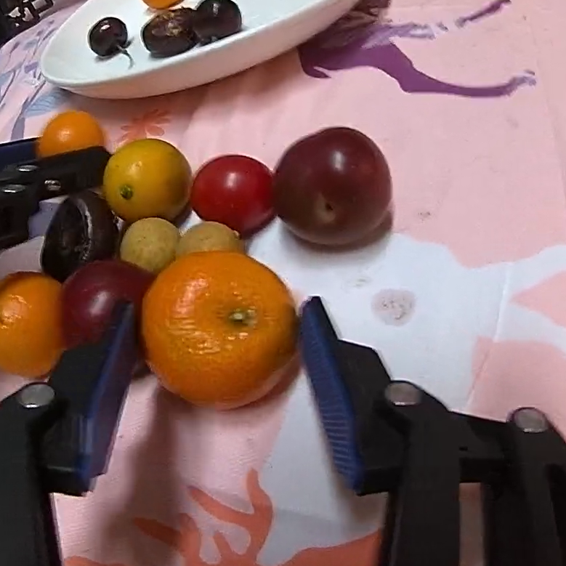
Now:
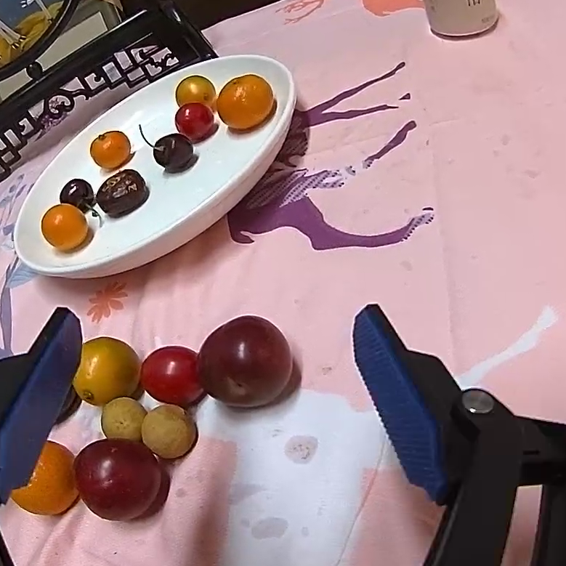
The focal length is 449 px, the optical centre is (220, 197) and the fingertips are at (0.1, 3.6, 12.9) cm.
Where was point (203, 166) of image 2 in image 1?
[269, 7]
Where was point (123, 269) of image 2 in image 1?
[171, 88]
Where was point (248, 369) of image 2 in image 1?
[344, 186]
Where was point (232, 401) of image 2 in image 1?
[309, 231]
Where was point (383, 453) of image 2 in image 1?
[498, 321]
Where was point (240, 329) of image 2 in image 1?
[336, 138]
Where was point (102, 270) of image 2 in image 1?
[146, 87]
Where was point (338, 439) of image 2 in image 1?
[442, 299]
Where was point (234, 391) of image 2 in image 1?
[320, 214]
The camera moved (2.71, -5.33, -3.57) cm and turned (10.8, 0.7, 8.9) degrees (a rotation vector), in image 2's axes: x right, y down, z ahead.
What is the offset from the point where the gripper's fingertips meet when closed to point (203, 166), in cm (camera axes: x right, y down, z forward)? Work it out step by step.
In image 1: (269, 7)
Lens distortion: too large to triangulate
Depth by eye ≈ 33.8 cm
Right of the camera = (x - centre x) · depth / focal length = (203 - 220) · 33.8 / 449 = -1.3 cm
Down from the camera = (y - centre y) · depth / focal length = (166 - 197) · 33.8 / 449 = -2.3 cm
From the fingertips = (right, down, depth) - fingertips = (-1.3, -2.3, 33.8) - (0.1, 3.6, 12.9) = (-1.4, -5.9, 20.9) cm
If I closed now, would that point be between the fingertips? no
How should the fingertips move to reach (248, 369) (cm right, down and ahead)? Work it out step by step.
In image 1: (344, 186)
Lens distortion: too large to triangulate
Depth by eye ≈ 16.8 cm
Right of the camera ≈ 1.1 cm
Down from the camera ≈ 6.8 cm
From the fingertips = (right, down, depth) - fingertips = (1.1, 6.8, 16.8) - (0.1, 3.6, 12.9) = (1.0, 3.2, 3.9) cm
If I closed now, would that point be between the fingertips? no
